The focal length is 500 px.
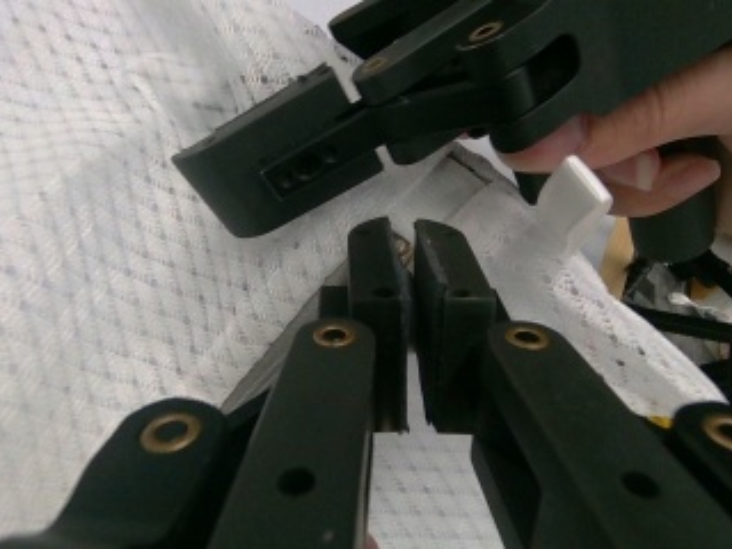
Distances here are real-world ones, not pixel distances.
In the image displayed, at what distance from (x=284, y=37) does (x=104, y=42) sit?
0.06m

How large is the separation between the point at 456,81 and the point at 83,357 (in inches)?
4.53

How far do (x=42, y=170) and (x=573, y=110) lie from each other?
5.56 inches

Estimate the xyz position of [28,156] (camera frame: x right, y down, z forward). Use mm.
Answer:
(-97, -34, 143)

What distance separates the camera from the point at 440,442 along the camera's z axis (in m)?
0.17

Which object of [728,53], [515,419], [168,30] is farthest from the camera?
[168,30]

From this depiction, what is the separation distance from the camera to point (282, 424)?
0.192 ft

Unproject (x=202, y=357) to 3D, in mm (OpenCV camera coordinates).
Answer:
(-47, 24, 144)

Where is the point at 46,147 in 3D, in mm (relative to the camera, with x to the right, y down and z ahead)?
(-94, -38, 146)

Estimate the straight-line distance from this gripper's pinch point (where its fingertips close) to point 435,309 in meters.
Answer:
0.03

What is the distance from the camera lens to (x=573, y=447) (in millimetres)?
54

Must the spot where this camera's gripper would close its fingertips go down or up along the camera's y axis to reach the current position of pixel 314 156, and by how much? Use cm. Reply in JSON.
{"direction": "up", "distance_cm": 2.9}

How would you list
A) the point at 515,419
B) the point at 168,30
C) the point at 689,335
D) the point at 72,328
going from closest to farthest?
the point at 515,419 < the point at 72,328 < the point at 168,30 < the point at 689,335

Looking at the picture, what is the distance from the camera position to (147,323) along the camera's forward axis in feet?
0.46

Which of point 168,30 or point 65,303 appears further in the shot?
point 168,30

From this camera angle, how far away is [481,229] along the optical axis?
15.9cm

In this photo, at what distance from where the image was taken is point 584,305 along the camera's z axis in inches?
6.32

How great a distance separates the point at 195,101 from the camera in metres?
0.17

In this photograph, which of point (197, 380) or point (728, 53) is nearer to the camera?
point (728, 53)

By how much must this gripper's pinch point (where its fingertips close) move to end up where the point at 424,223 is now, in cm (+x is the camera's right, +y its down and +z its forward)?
(0.3, -1.4, 0.1)

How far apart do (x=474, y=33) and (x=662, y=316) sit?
1501 mm

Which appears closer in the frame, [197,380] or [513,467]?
[513,467]

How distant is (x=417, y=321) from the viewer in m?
0.10

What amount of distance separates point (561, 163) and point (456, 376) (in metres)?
0.06

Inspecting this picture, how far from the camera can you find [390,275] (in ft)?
0.30

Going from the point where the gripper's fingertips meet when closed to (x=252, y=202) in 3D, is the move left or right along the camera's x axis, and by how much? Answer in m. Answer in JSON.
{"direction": "left", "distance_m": 0.037}

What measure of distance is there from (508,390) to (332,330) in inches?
1.11
